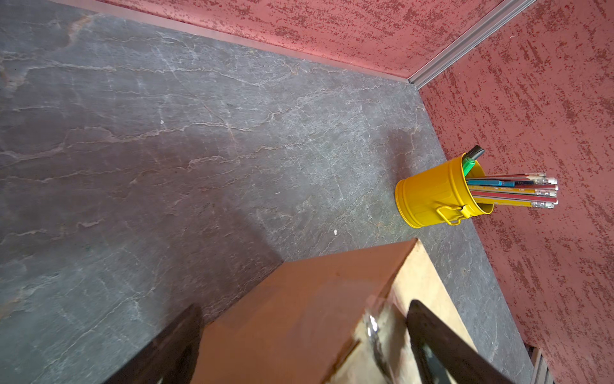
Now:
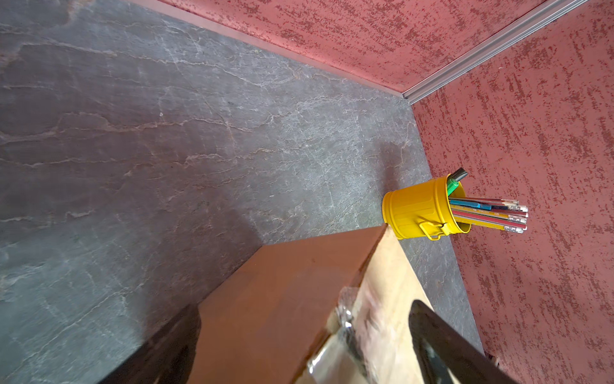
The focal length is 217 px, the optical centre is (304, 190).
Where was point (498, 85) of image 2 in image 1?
[511, 55]
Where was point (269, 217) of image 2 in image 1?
[276, 214]
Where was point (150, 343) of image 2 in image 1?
on the gripper
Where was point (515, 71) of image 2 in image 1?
[529, 37]
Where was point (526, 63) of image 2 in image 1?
[540, 27]
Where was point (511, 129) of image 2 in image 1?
[530, 100]
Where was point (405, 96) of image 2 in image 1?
[411, 81]
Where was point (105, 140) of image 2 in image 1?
[109, 151]
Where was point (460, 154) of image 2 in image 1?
[476, 134]
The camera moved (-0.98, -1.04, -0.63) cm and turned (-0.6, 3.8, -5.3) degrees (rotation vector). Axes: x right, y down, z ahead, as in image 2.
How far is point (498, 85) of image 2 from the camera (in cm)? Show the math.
In image 1: (511, 55)
Lens distortion: small, but non-square pixels can throw off triangulation
Depth ~ 52.8 cm
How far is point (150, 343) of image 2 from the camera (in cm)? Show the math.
In image 1: it moves with the camera, so can't triangulate
Depth ~ 7.1 cm
